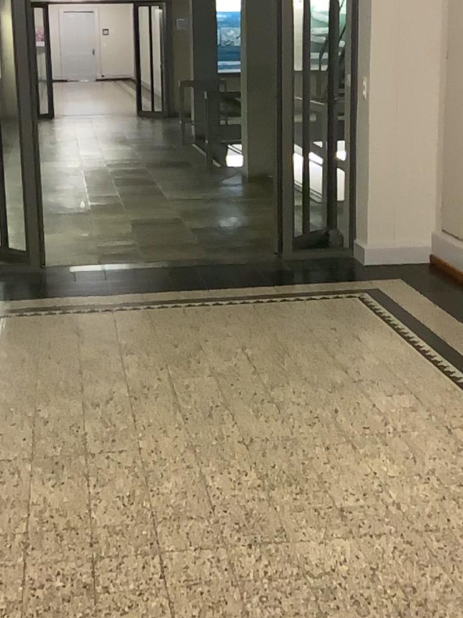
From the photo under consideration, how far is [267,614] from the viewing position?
2.85m

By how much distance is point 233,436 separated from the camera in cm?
407

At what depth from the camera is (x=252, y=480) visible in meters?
3.67

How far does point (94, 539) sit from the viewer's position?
325cm

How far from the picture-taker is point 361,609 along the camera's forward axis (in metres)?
2.87

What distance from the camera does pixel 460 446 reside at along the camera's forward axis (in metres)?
3.96

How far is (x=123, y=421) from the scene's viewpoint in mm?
4211

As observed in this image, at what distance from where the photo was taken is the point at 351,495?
356cm
